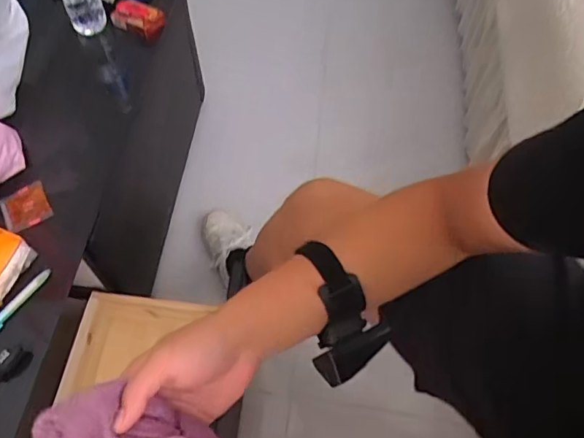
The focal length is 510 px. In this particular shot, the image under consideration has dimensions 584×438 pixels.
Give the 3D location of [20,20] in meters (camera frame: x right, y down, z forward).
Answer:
(-0.393, -0.288, 0.682)

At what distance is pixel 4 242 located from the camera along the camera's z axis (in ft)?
2.064

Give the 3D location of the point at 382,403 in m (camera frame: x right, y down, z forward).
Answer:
(0.190, 0.401, 1.154)

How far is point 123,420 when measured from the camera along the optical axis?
342 mm

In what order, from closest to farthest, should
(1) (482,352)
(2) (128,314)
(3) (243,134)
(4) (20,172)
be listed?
(1) (482,352), (4) (20,172), (2) (128,314), (3) (243,134)

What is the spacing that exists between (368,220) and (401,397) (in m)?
0.723

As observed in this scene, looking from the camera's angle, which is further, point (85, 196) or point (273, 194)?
point (273, 194)

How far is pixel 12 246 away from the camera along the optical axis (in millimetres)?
627

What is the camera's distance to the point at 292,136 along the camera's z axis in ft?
3.712

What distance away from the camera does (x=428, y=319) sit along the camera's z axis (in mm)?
600

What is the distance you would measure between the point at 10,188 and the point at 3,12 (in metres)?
0.253

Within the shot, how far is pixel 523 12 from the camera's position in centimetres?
102.9

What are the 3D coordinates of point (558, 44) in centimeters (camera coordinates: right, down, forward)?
(39.8, -26.8, 82.0)

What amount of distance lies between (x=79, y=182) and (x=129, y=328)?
0.967 feet

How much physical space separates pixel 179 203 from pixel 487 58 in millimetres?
750

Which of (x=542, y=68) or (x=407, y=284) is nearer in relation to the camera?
(x=407, y=284)

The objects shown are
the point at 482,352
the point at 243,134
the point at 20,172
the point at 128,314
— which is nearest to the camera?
the point at 482,352

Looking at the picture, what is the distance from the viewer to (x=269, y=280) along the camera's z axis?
0.427 m

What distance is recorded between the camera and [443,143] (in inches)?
45.67

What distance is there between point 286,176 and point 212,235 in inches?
9.61

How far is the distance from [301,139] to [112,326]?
56.7 cm

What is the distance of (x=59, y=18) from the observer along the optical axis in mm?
981

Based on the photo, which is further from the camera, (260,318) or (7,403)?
(7,403)
